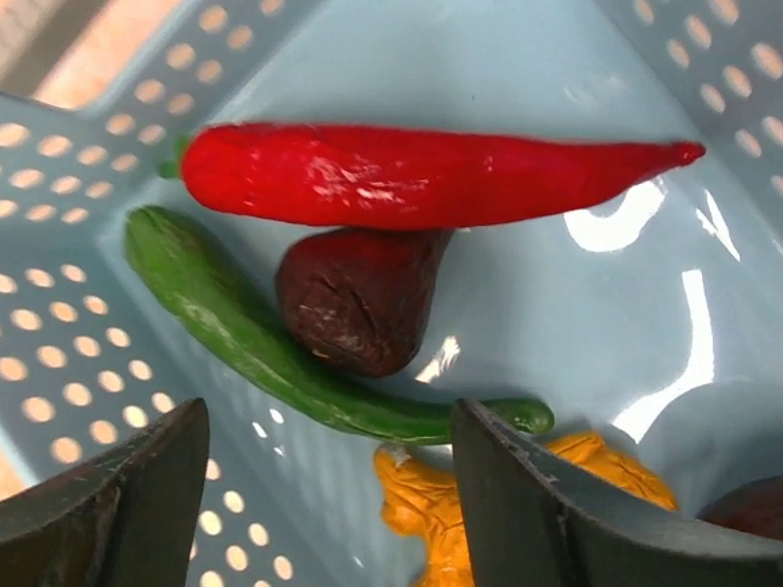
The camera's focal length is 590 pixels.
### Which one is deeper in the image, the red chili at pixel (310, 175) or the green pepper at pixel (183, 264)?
the green pepper

